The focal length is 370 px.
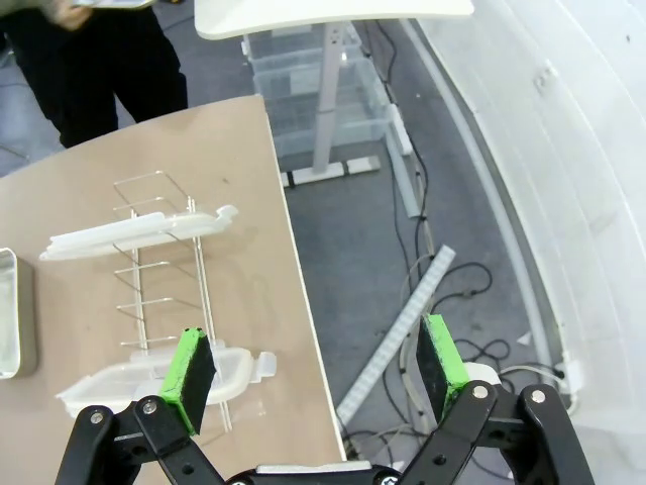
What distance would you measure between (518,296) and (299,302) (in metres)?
1.301

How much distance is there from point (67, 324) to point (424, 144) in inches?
63.98

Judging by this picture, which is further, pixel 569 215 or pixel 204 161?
pixel 569 215

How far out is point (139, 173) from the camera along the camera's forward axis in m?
0.514

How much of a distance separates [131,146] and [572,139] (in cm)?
124.2

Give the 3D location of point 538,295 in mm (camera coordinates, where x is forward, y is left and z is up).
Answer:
(1360, -886, -194)

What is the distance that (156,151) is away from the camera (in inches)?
20.87

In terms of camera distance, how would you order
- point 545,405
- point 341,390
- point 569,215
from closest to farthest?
point 545,405, point 569,215, point 341,390

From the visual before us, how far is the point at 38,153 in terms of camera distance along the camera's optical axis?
1556 mm

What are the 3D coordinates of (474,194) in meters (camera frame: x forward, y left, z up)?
(1.591, -0.681, 0.253)

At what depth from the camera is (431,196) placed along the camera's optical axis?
5.188ft

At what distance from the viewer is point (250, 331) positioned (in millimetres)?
448

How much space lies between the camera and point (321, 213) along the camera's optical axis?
60.59 inches

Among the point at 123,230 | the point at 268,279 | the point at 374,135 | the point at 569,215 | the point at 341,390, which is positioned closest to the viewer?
the point at 123,230

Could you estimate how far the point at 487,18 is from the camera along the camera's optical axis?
1.207m

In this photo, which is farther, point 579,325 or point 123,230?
point 579,325

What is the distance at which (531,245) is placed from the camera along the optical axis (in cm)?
133.2

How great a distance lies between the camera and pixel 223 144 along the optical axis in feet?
1.781

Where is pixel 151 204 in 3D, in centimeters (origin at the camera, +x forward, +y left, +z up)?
(49.8, 25.9, 6.6)

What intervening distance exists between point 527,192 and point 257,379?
1304mm

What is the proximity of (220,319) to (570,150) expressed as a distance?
1186mm

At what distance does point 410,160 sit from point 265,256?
132.2cm

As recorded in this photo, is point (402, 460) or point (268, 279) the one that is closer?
point (268, 279)
